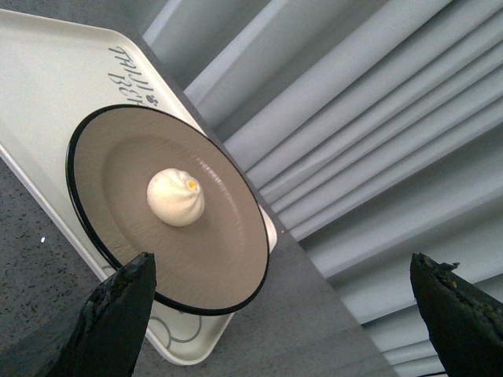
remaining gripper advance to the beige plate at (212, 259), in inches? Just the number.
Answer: 6.1
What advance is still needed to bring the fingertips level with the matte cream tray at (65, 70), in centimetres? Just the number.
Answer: 29.8
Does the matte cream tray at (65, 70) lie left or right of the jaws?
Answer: left
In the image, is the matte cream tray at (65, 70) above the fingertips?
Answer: Yes
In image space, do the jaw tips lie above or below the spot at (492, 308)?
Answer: Above
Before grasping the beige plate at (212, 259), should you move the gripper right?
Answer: No
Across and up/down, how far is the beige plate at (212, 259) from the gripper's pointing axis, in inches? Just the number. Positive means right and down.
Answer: [-1.8, 5.4]
